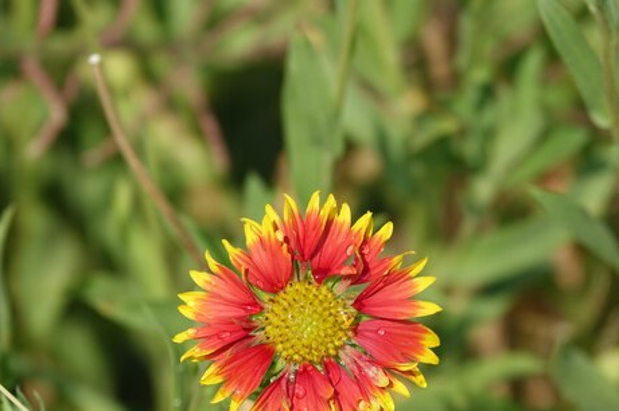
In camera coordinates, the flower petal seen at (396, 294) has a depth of 41 cm.
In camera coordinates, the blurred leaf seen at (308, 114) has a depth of 51 cm.
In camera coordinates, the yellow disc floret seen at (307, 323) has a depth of 41 cm.
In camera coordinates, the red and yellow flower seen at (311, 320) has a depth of 41 cm.
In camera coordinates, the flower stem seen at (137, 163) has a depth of 47 cm.
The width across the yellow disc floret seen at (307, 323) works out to 2 cm.
